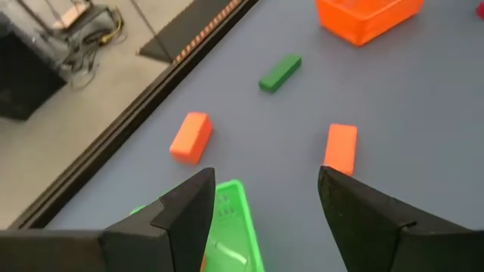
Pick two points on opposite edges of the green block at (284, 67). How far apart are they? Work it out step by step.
True span ≈ 7.5 cm
Opposite edges: (263, 89), (297, 56)
Span in pixels = √((297 − 263)² + (89 − 56)²) = 47 px
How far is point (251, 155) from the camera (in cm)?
31.1
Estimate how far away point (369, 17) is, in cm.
32.6
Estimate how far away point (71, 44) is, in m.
2.419
